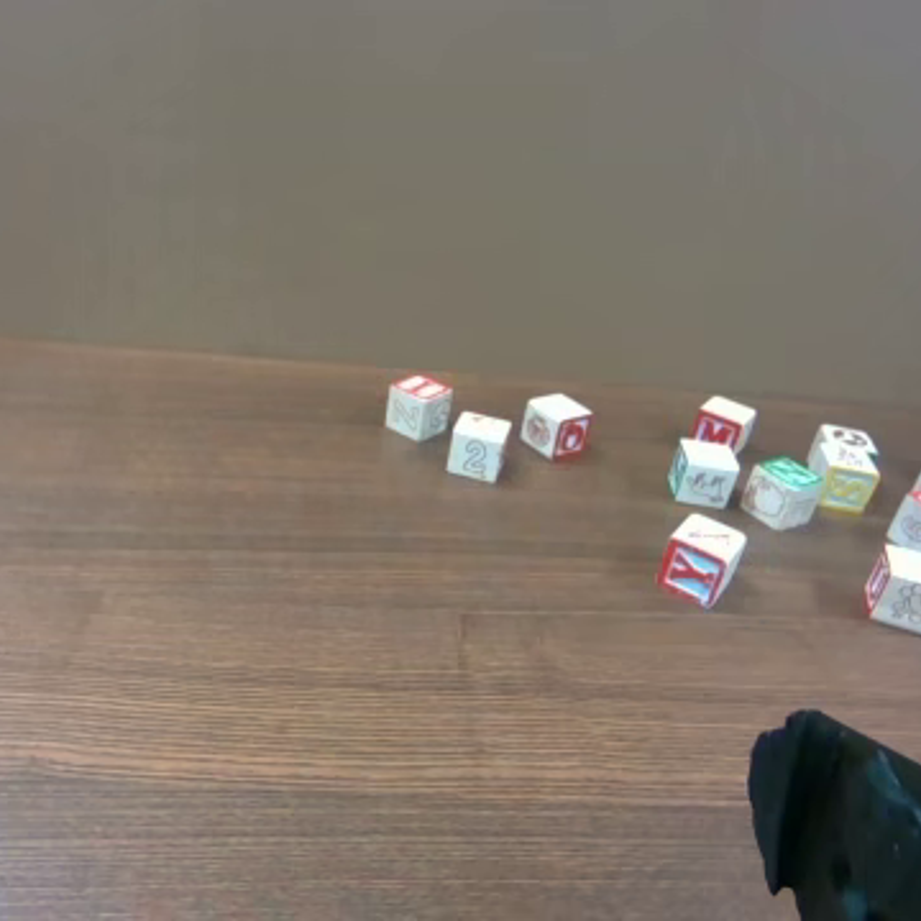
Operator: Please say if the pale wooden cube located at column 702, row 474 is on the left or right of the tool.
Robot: right
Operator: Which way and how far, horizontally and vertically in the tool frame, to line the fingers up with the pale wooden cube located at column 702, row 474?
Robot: right by 18.9 cm, down by 14.8 cm
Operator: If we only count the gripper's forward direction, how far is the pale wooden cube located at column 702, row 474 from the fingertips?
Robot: 36.3 cm
